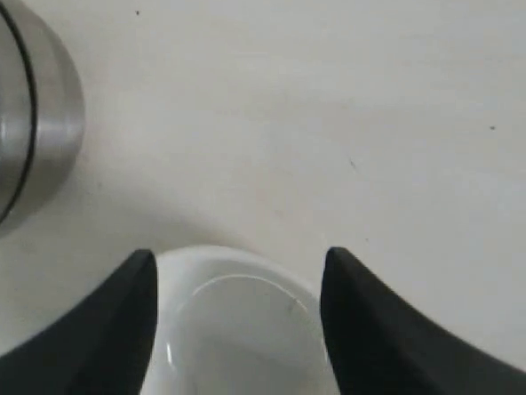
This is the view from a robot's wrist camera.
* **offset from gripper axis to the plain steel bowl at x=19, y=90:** Left by 88 mm, up by 37 mm.
